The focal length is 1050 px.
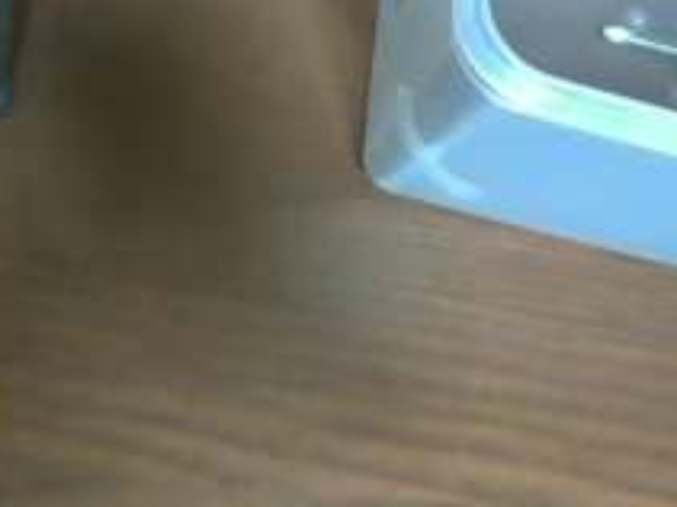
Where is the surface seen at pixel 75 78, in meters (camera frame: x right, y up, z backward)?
(-0.075, 0.050, -0.287)

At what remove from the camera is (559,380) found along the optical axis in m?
0.310

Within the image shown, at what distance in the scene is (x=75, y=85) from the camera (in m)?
0.287

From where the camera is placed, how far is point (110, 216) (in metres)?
0.281

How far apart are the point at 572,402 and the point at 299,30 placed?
0.436ft

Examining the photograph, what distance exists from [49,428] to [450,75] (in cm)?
13.2

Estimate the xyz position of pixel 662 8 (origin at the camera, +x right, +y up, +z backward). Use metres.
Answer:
(0.104, 0.081, -0.357)

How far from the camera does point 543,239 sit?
319mm

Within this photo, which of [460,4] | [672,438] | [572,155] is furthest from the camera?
[672,438]

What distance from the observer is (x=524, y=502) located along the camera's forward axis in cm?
29.7

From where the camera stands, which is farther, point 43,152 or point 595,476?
point 595,476

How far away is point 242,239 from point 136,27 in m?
0.070

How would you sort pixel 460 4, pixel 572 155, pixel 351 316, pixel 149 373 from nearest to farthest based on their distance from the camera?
pixel 460 4, pixel 572 155, pixel 149 373, pixel 351 316

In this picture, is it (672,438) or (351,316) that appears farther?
(672,438)

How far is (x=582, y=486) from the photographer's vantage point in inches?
11.97

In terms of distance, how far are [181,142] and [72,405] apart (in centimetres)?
8.0

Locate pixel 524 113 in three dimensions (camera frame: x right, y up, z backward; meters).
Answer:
(0.038, 0.030, -0.227)

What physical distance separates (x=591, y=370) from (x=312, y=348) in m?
0.083

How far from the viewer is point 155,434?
0.885 feet

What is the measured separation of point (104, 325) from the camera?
0.272 metres

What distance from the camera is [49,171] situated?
0.913ft

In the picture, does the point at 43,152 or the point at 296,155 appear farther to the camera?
the point at 296,155

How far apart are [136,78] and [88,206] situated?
0.042 meters
